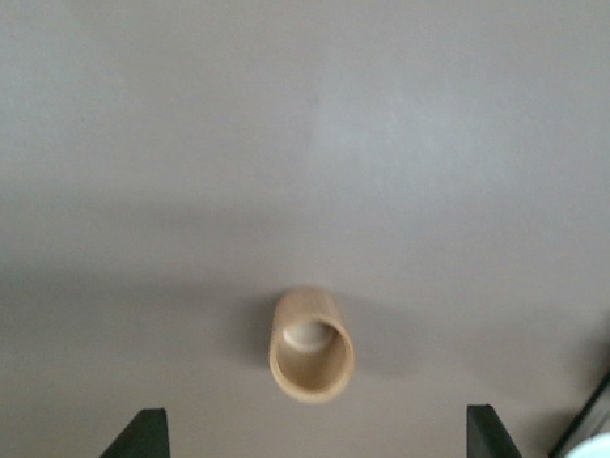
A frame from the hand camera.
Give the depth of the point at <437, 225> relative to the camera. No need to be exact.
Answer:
23 in
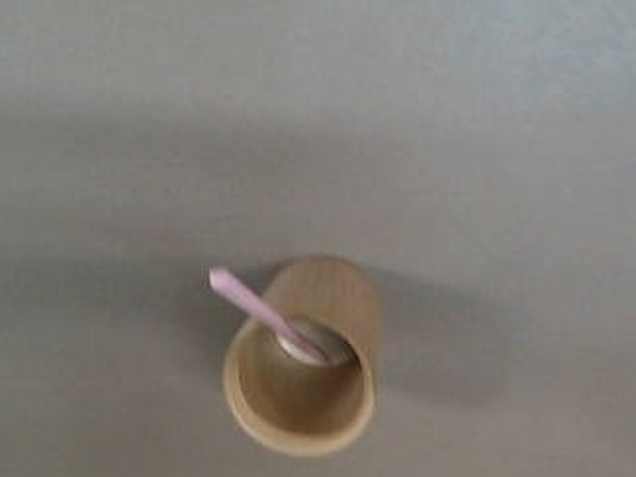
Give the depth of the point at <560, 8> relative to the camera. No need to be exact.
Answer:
18 in
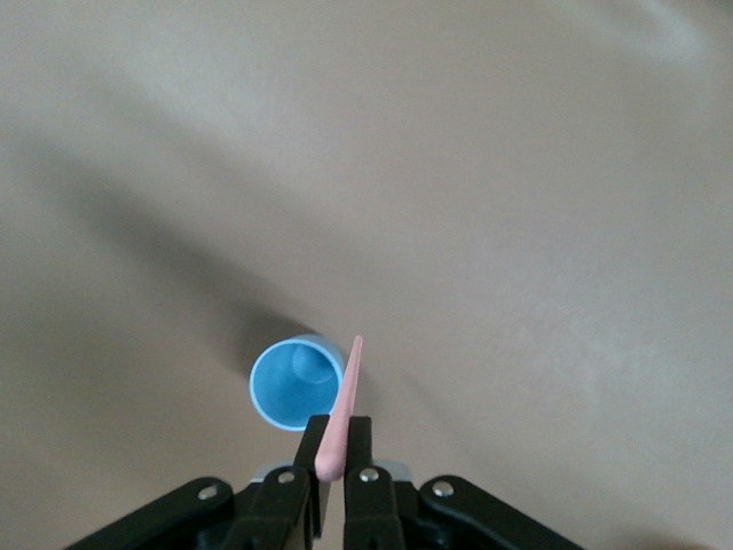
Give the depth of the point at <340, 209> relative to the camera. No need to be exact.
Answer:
18 in
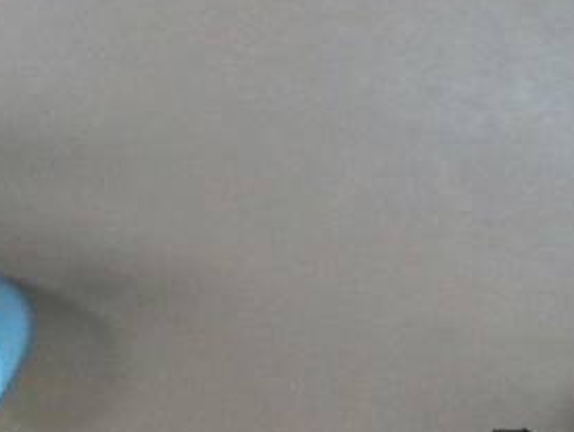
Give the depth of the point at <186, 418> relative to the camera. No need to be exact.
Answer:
20 in
